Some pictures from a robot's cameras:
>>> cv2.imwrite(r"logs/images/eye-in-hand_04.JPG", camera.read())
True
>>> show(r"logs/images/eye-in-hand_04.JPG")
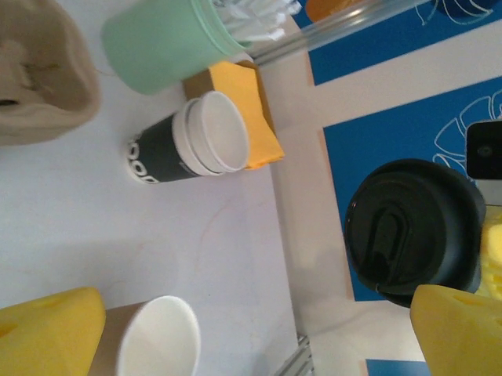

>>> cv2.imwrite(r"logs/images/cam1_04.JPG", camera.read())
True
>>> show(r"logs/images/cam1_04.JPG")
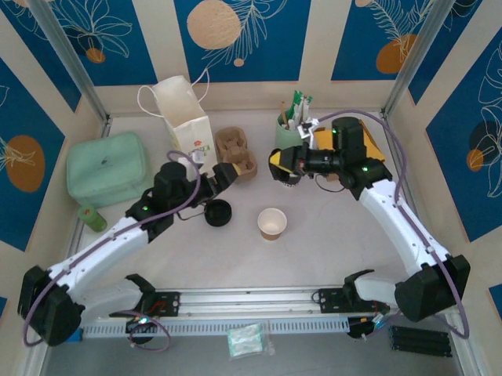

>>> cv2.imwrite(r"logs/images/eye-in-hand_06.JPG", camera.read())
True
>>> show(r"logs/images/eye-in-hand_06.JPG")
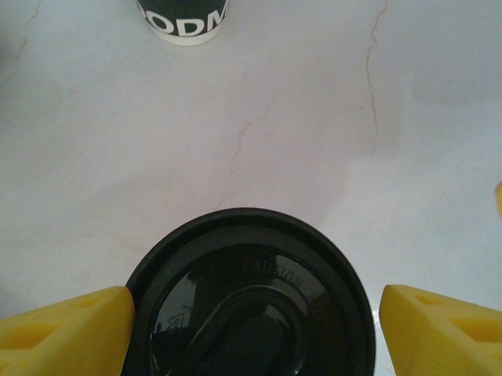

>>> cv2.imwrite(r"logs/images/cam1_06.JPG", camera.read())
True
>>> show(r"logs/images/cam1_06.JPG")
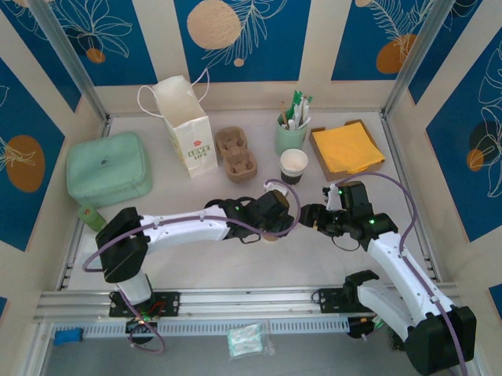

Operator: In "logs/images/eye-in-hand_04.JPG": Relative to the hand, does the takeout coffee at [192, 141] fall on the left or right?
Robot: left
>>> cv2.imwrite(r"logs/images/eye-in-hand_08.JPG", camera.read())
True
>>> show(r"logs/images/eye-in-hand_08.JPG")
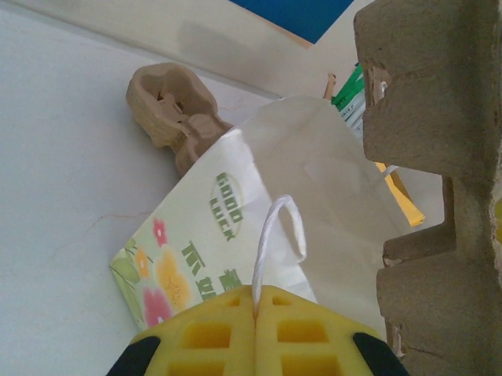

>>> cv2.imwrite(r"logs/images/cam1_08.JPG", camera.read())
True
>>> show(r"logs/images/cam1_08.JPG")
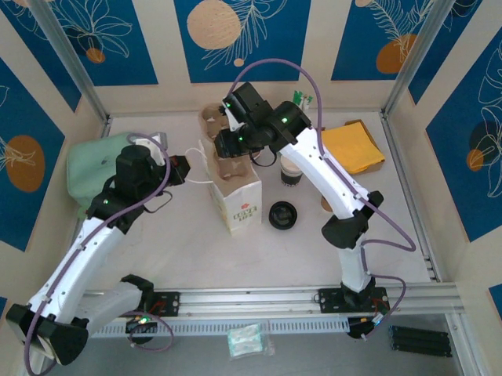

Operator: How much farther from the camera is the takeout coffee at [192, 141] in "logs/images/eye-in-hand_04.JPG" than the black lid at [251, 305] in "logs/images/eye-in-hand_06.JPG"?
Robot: 20.7 centimeters
